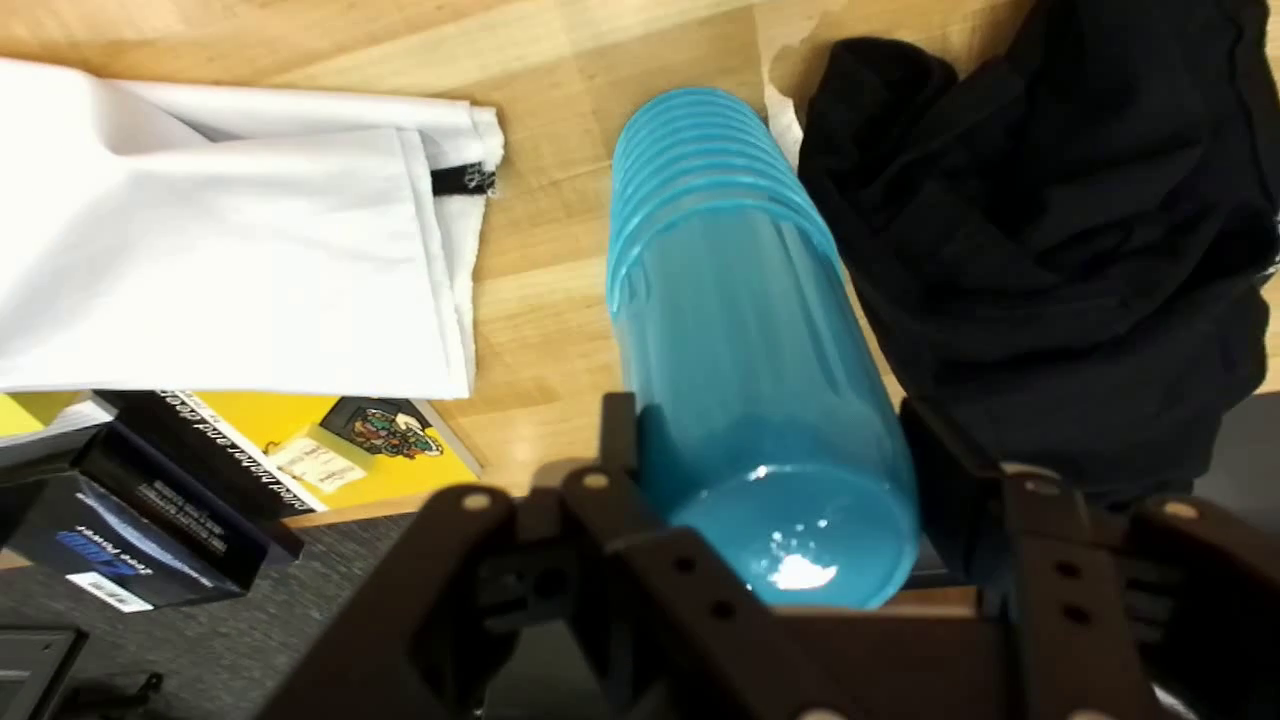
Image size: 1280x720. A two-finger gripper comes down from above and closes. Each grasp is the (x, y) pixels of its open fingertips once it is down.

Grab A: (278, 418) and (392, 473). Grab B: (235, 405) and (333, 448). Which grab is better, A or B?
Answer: A

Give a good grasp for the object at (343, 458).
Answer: [[265, 425], [366, 486]]

